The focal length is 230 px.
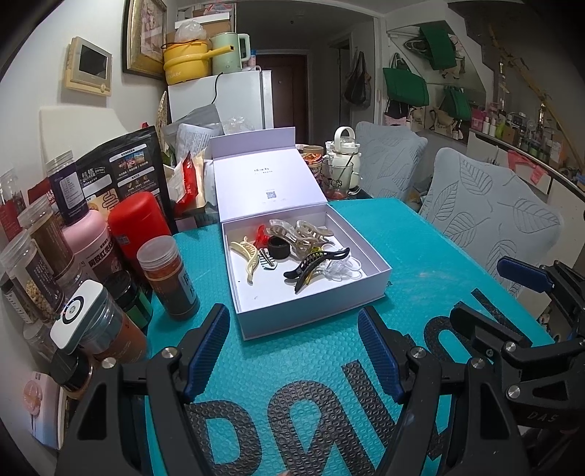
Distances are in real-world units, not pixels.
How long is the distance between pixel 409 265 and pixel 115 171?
590 millimetres

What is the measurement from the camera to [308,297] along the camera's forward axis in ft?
0.878

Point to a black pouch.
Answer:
[121, 168]

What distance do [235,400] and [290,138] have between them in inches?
22.79

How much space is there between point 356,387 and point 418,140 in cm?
80.6

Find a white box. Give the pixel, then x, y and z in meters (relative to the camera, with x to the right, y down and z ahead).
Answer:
(369,284), at (0.109, 0.050, 0.296)

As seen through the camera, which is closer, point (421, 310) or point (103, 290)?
point (103, 290)

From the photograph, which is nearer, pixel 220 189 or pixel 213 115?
pixel 220 189

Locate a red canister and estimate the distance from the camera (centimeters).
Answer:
(135,227), 29.4 centimeters

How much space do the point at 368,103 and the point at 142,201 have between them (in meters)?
2.216

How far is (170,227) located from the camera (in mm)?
458

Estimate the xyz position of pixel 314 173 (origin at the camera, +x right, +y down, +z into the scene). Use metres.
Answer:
(0.066, -0.208, 0.603)

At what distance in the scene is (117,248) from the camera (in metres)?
0.312

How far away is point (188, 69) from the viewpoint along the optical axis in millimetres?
695

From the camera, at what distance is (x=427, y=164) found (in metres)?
1.818

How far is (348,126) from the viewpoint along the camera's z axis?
244.0 cm

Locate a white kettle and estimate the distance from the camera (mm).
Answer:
(344, 161), 594 mm

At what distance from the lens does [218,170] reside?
490 millimetres

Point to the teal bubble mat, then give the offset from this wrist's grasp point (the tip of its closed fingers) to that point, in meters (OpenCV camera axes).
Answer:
(318, 366), offset (0.034, 0.109, 0.115)

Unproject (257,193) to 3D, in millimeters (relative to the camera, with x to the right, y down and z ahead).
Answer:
(-70, -113, 455)

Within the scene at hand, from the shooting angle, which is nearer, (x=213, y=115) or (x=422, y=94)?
(x=213, y=115)

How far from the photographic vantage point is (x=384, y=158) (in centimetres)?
84.1
